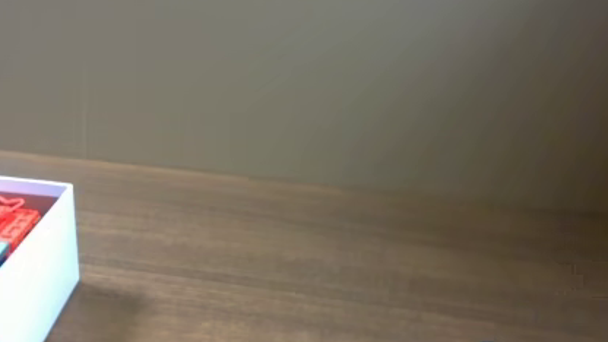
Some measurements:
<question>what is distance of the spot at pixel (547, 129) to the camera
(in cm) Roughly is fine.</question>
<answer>64 centimetres</answer>
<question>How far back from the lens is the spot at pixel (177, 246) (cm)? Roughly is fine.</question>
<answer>46 centimetres</answer>
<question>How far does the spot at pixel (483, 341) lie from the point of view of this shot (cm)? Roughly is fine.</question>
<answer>41 centimetres</answer>
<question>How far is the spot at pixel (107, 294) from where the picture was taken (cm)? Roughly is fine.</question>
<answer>38 centimetres</answer>
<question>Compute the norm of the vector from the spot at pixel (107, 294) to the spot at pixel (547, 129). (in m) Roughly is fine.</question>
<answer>0.56 metres</answer>
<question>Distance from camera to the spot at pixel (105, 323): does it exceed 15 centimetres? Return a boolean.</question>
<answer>true</answer>
